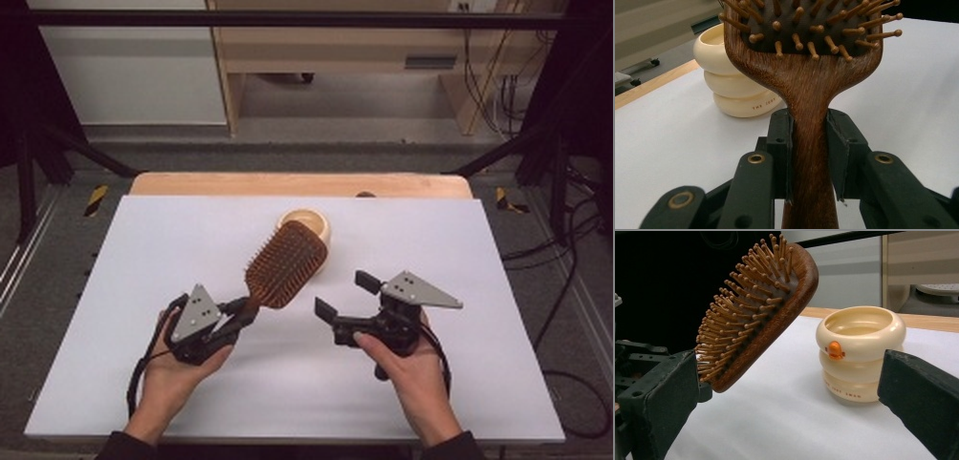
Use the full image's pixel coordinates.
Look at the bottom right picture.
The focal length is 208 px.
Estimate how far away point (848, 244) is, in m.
1.329
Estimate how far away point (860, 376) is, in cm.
24.1
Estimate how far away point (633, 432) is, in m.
0.061
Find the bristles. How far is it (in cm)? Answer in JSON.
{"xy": [744, 312], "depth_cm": 16.0}
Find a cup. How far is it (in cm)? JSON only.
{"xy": [859, 355], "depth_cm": 22.5}
